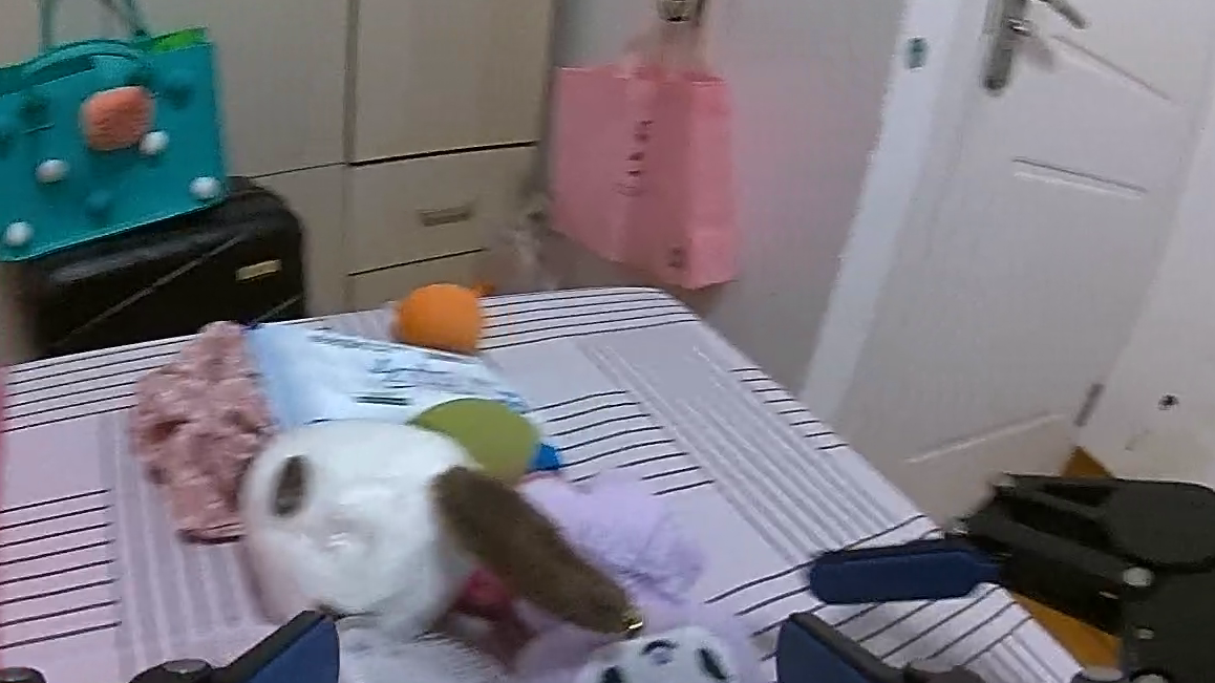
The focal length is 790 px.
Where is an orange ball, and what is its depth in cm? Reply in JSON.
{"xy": [441, 315], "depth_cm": 38.7}
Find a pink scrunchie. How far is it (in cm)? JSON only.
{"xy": [194, 433], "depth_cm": 26.6}
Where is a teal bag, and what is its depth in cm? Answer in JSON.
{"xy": [94, 140], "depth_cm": 68.2}
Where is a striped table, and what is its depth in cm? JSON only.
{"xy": [730, 412], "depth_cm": 40.3}
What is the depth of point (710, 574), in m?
0.302
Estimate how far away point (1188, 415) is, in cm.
121.1
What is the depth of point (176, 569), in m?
0.266
